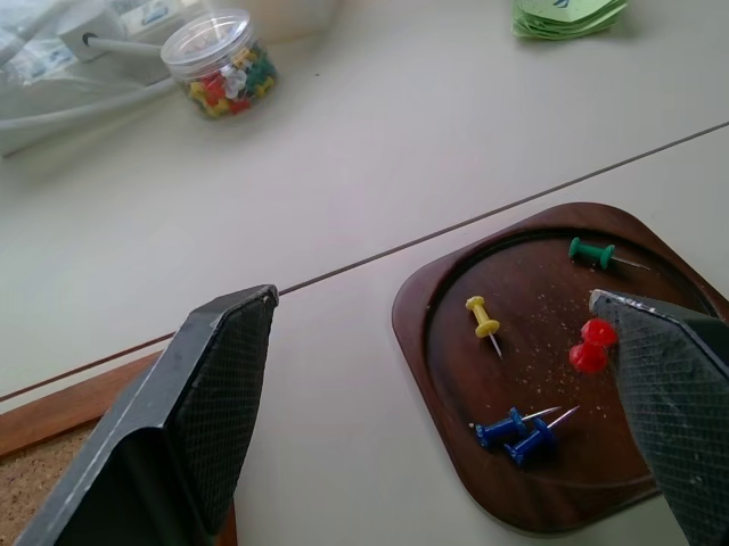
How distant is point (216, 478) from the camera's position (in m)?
0.065

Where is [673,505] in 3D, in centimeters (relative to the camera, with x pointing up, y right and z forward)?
(-3.8, 5.2, 7.2)

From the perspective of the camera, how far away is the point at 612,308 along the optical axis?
9.0cm

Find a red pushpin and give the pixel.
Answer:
(590, 345)

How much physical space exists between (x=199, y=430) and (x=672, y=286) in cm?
17.1

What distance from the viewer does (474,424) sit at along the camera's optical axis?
0.150 meters

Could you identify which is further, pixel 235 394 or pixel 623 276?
pixel 623 276

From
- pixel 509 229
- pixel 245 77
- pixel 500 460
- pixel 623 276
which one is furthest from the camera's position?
pixel 245 77

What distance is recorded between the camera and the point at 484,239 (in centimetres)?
19.7

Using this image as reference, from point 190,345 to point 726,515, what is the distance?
80 mm

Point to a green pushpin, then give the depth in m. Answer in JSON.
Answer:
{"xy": [592, 253], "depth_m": 0.179}

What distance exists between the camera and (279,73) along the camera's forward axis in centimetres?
32.6

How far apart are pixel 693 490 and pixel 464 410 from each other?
90mm

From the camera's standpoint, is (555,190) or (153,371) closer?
(153,371)

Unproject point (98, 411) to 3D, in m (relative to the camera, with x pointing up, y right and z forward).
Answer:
(-0.056, -0.103, 0.177)

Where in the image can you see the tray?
(435, 342)

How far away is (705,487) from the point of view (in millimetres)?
65

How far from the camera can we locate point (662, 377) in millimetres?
76

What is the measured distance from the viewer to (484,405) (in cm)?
15.4

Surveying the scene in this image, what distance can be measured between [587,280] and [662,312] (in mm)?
106
